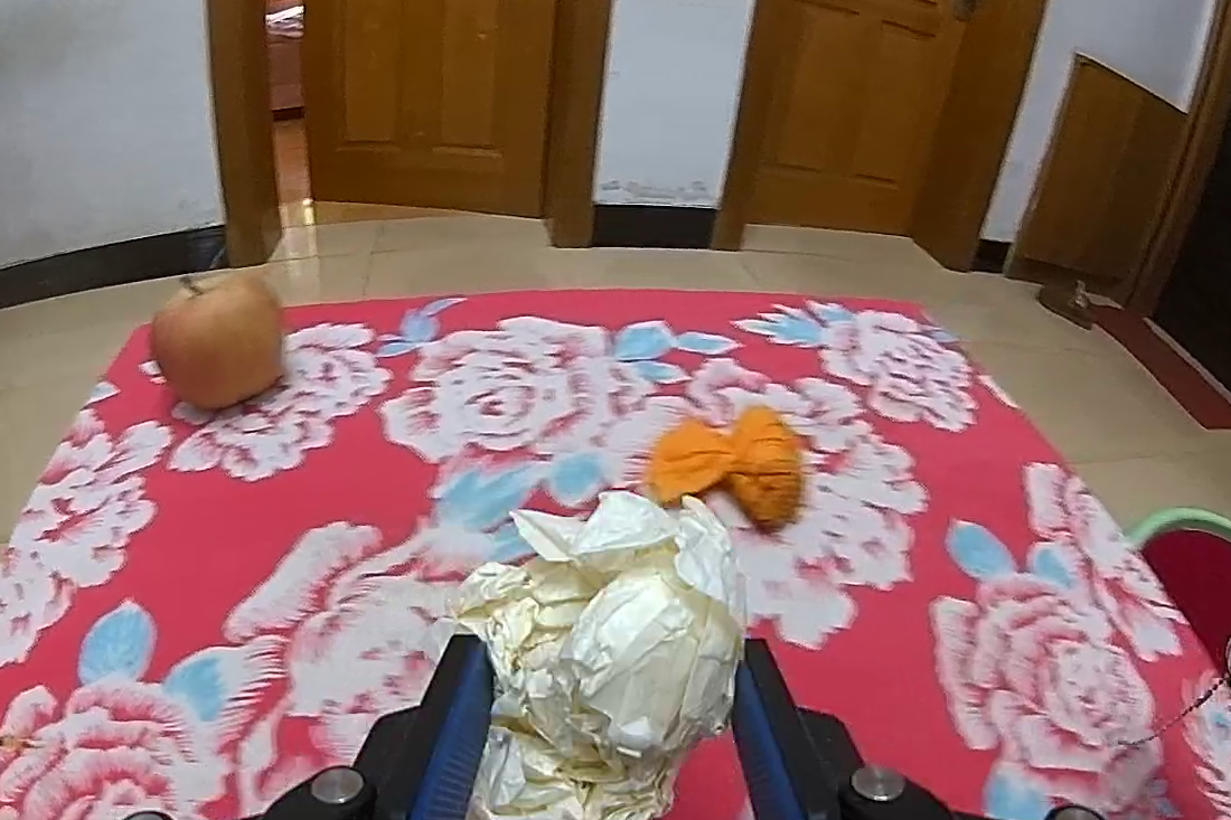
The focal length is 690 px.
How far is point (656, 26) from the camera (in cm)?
141.9
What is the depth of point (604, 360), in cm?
36.1
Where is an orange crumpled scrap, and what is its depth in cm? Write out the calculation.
Position in the image: (732, 463)
Opposite edges: (656, 440), (804, 480)
Apparent size = √((804 - 656)² + (480 - 440)²) = 153 px
Actual size ≈ 6.4 cm
Depth = focal length · actual size / apparent size = 690 · 6.4 / 153 = 28.9 cm
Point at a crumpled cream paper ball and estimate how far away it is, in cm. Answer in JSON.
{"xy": [616, 668], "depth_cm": 9.9}
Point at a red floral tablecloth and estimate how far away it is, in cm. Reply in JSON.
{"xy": [289, 634], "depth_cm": 21.5}
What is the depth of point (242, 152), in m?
1.393
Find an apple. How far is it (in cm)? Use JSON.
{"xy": [218, 352], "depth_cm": 27.4}
